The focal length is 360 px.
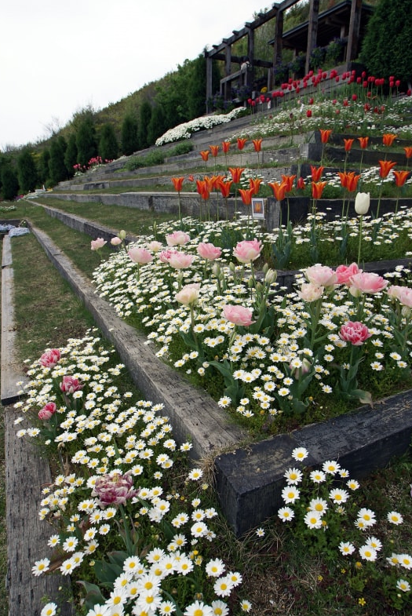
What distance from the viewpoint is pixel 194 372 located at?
7.41 feet

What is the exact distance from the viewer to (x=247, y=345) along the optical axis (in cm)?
226

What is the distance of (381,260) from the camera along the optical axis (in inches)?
143

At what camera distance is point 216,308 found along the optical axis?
103 inches

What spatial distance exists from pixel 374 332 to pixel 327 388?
476 millimetres

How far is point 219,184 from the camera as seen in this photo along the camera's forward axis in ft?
11.0

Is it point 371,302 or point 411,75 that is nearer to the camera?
point 371,302

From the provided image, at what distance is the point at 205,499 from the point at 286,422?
0.54 m

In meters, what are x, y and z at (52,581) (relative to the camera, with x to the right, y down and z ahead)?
(-0.63, 1.11, 1.38)

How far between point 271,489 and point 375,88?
15.0m

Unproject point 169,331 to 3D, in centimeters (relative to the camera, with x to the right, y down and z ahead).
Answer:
(-25, 17, 249)

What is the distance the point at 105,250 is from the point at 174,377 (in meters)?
4.04

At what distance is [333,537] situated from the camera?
4.50 feet

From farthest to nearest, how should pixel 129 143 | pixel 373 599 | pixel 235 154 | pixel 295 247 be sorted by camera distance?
1. pixel 129 143
2. pixel 235 154
3. pixel 295 247
4. pixel 373 599

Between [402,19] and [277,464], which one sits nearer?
[277,464]

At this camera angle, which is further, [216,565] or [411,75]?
[411,75]

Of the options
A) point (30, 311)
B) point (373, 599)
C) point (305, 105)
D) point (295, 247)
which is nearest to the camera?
point (373, 599)

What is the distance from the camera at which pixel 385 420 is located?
1728 millimetres

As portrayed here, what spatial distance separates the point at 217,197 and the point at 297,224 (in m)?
1.41

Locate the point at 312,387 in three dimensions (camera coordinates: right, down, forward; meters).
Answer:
(0.59, 0.44, 1.97)

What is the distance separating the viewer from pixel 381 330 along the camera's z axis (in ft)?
7.68

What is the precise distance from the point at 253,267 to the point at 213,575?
2702 mm

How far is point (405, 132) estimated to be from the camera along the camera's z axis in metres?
8.72
